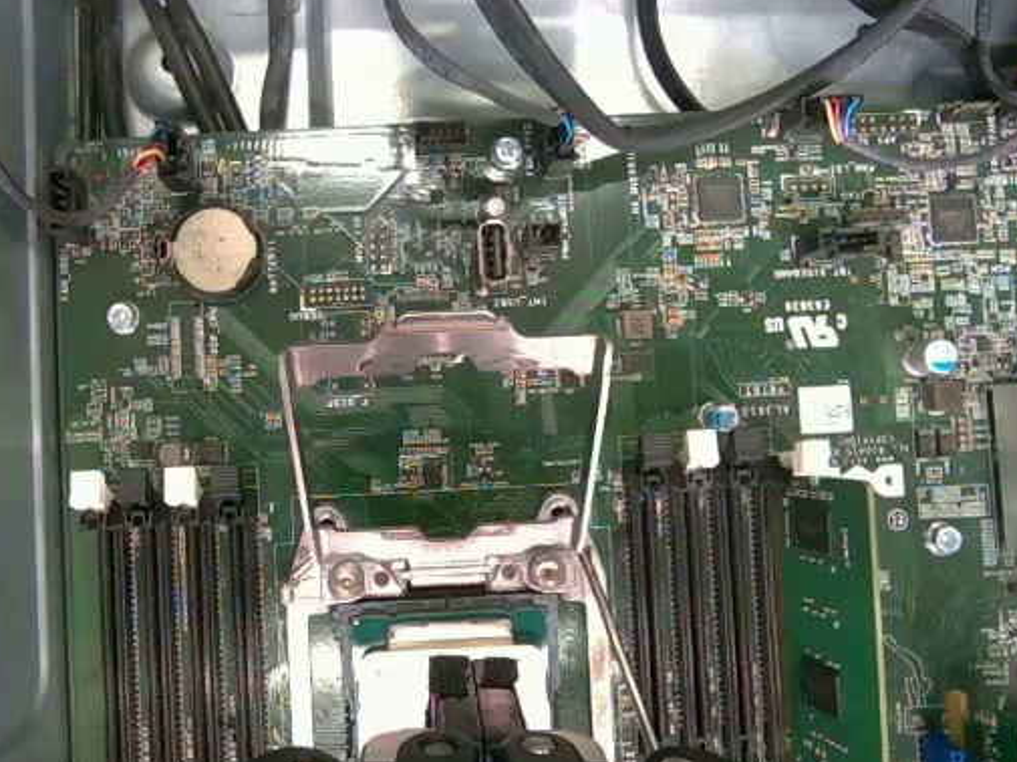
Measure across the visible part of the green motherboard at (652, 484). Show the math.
Physical size ≈ 21.9 cm
Edge pixels: (69, 484), (1005, 484)
Size in the image = 1005 - 69 = 936 px
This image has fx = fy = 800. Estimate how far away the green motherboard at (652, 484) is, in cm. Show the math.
Distance from the camera = focal length × physical size / size in the image = 800 × 21.9 / 936 = 18.7 cm
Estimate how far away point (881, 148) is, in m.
0.19
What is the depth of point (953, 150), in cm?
19.7
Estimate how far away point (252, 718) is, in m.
0.19
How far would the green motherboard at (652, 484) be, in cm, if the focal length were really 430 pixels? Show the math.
Distance from the camera = focal length × physical size / size in the image = 430 × 21.9 / 936 = 10.1 cm
